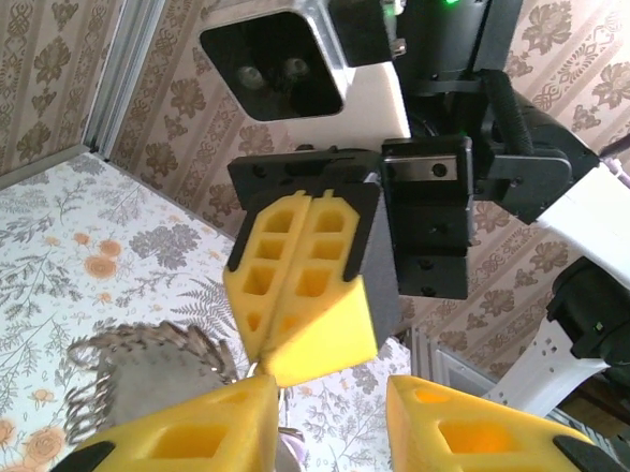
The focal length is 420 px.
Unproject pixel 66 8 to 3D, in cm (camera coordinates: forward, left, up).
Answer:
(55.1, 32.4, 29.7)

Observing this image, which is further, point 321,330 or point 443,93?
point 443,93

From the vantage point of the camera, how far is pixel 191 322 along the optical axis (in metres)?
0.587

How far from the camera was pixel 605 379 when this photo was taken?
4.276 feet

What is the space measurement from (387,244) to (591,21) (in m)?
0.650

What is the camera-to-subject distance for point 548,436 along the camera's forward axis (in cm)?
6.2

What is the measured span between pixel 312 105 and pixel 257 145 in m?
0.630

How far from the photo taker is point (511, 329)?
0.846 meters

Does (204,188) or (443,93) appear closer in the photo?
(443,93)

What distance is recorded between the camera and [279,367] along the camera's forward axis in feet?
0.400

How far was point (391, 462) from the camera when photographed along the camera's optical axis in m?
0.589

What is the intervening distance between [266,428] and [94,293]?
0.535 meters

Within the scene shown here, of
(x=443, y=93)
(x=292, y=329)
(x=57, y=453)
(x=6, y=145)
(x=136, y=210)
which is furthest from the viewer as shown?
(x=136, y=210)

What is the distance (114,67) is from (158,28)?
100 millimetres

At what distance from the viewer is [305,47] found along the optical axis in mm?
130

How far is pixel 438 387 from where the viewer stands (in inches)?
3.18

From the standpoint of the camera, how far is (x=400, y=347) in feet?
2.668

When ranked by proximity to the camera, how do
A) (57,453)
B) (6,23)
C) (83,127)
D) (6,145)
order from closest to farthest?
(57,453), (6,23), (6,145), (83,127)

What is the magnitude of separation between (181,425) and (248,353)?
55 millimetres

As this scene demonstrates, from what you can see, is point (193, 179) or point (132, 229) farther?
point (193, 179)

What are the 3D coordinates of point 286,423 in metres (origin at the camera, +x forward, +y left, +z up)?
(0.547, 0.038, -0.247)

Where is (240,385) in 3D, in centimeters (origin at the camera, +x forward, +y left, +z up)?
(8.4, 1.5, -3.0)
